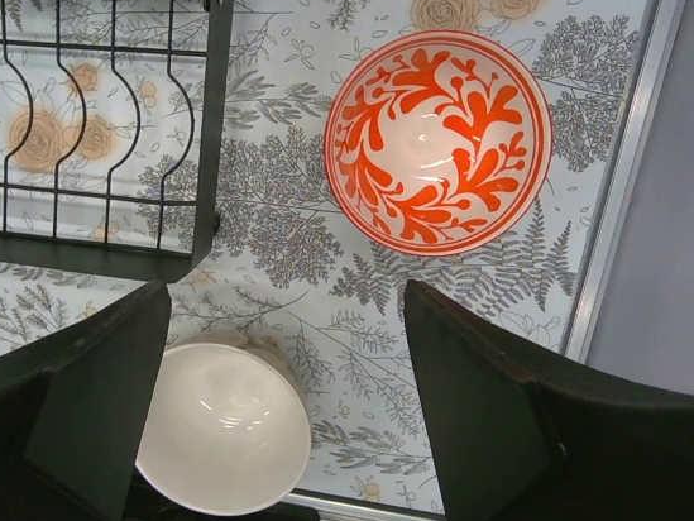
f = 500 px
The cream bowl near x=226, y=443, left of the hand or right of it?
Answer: That's left.
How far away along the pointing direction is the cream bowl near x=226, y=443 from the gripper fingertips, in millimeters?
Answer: Estimated 27 millimeters.
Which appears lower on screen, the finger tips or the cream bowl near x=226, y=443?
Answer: The cream bowl near x=226, y=443 is lower in the photo.
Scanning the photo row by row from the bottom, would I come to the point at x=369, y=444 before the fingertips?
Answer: Yes.
